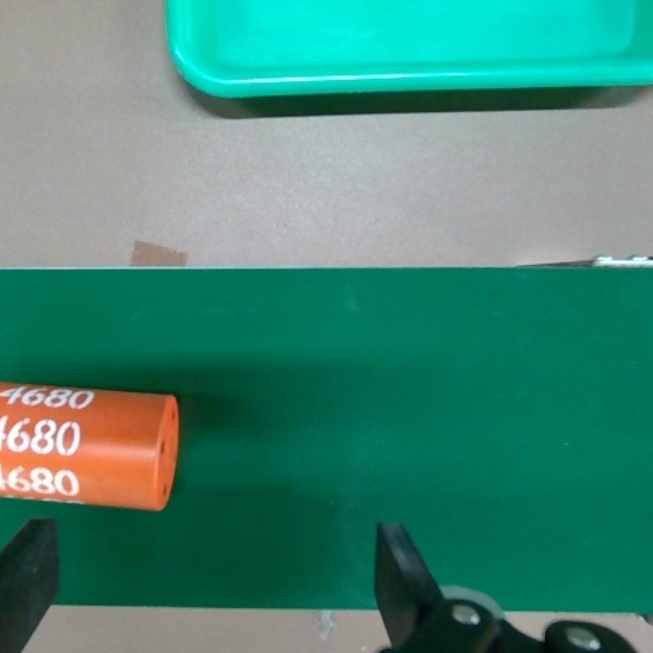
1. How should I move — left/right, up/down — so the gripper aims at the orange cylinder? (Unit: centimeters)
left 6.6, then up 2.1
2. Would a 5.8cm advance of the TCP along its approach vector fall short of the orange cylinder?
No.
